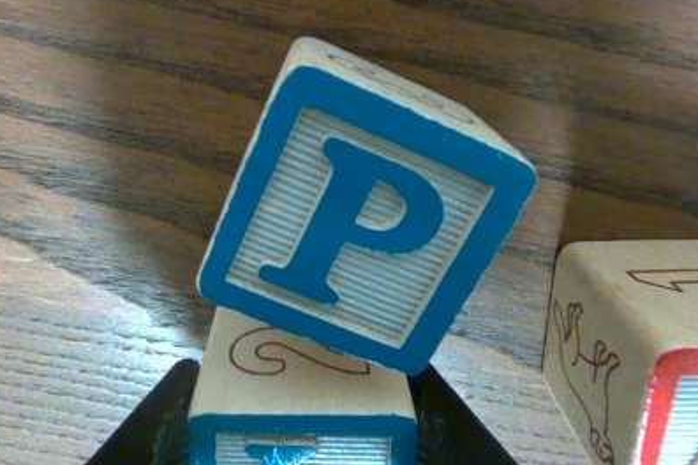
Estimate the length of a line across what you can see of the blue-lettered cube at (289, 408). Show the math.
True size ~ 2.8 cm
Edges: (191, 408), (413, 408)
Apparent size = 413 - 191 = 222 px
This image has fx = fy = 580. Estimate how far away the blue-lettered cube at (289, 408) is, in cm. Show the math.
Depth = focal length * true size / apparent size = 580 * 2.8 / 222 = 7.3 cm
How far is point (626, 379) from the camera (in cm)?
7.5
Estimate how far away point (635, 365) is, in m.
0.073
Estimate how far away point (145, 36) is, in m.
0.086
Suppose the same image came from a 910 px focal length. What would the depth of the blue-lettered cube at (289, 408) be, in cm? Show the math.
Depth = focal length * true size / apparent size = 910 * 2.8 / 222 = 11.5 cm
